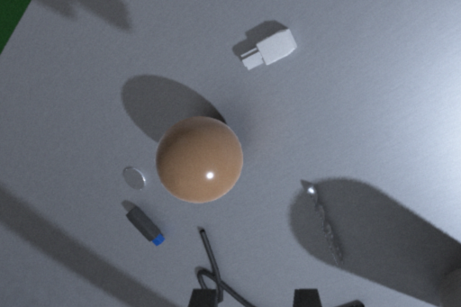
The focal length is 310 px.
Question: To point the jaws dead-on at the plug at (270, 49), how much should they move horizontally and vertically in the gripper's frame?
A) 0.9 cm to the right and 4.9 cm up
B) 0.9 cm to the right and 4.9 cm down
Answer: A

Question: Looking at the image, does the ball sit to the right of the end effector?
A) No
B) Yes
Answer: A

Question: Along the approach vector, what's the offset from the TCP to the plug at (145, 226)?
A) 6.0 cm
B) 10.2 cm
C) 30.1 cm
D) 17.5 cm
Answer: D

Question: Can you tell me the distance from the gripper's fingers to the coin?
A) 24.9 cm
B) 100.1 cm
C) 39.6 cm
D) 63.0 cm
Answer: A

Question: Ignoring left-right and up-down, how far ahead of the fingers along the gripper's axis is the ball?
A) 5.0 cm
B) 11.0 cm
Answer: B

